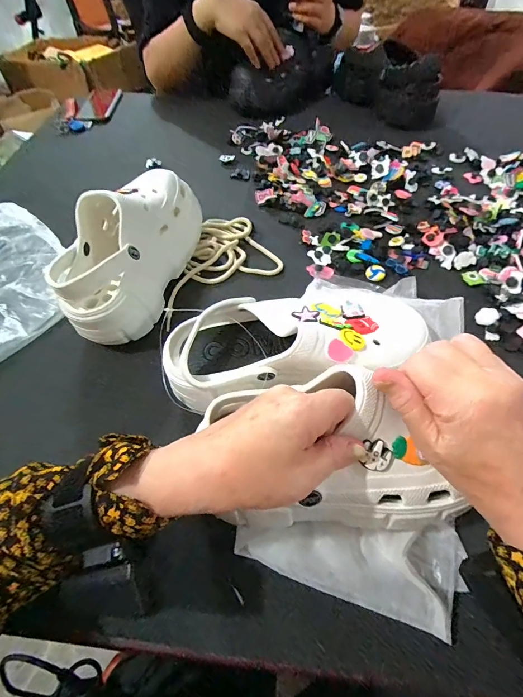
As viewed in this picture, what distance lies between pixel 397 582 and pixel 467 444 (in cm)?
13.3

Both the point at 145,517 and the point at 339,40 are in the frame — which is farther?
the point at 339,40

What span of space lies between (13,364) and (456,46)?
1.49 m

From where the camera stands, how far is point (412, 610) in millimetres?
248

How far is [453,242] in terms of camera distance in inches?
18.06

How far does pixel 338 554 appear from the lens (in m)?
0.26

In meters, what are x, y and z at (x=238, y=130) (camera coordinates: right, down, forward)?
(-0.045, -0.434, 0.677)

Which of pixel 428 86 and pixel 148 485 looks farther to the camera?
pixel 428 86

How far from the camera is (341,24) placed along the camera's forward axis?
2.490ft

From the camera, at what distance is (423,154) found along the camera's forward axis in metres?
0.61

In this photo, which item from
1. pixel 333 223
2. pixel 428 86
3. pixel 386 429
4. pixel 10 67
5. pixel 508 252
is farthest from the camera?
pixel 10 67

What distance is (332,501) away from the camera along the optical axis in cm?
23.9

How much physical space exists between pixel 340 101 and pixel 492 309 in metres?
0.61

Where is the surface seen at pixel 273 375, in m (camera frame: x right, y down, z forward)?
(0.010, 0.023, 0.291)

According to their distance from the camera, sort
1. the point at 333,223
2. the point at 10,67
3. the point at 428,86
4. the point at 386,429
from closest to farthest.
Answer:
the point at 386,429 < the point at 333,223 < the point at 428,86 < the point at 10,67

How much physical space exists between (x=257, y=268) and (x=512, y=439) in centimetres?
35.5

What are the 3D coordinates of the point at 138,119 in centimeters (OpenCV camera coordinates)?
(-27.0, -50.4, 75.0)

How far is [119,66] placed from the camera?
1.99 m

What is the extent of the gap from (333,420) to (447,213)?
1.424 ft

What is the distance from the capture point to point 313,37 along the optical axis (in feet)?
2.27

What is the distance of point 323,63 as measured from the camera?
72.7cm

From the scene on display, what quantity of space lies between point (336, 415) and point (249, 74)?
0.74 metres

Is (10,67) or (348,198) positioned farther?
(10,67)
